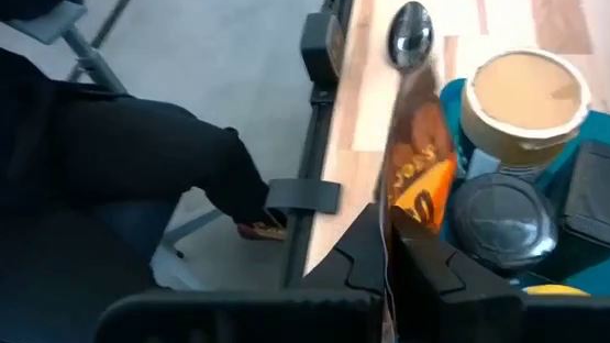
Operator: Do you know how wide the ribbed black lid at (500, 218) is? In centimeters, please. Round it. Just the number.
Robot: 4
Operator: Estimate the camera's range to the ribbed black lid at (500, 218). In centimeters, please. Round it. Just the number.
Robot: 15
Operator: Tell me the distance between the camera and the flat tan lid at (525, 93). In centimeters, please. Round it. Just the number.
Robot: 18
